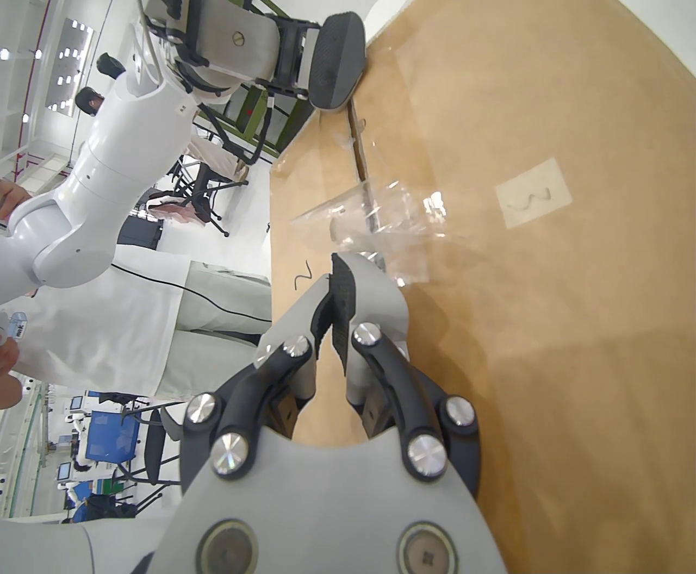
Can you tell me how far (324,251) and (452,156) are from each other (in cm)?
9.2

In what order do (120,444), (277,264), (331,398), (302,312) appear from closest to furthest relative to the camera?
(302,312), (331,398), (277,264), (120,444)

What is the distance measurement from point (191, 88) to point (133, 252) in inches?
22.93

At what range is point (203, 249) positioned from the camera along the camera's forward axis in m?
3.20

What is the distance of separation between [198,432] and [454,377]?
0.08 metres

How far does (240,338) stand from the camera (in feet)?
2.71

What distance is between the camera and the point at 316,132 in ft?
0.67

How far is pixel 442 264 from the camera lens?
0.344 ft

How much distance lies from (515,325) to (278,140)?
2.02 meters

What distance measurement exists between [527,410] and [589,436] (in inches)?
0.63

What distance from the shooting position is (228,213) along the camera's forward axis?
9.379ft

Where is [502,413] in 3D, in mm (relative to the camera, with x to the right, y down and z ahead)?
(54, 44, 80)

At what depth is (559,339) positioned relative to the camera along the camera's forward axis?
0.07 meters

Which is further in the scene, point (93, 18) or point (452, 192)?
point (93, 18)

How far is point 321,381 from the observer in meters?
0.15

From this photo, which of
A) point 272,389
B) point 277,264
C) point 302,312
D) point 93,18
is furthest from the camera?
point 93,18

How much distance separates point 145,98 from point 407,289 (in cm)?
33.5

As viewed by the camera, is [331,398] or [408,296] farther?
[331,398]

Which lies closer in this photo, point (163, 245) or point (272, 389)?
point (272, 389)

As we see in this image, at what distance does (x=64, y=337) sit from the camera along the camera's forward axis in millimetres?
499

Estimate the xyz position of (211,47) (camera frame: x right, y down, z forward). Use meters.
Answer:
(-0.081, -0.152, 0.162)

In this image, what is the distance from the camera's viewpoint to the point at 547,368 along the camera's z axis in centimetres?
7.3

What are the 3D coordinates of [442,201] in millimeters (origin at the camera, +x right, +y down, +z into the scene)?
(45, -32, 109)
